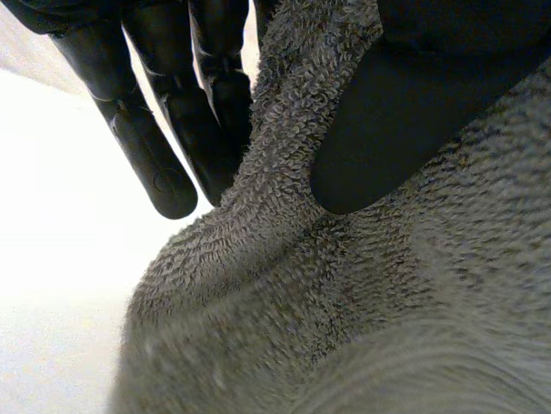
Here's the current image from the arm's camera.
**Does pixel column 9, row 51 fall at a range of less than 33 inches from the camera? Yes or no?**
Yes

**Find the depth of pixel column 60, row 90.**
The camera is 23.4 inches from pixel column 60, row 90.

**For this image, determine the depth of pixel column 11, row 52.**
Its depth is about 20.7 inches.

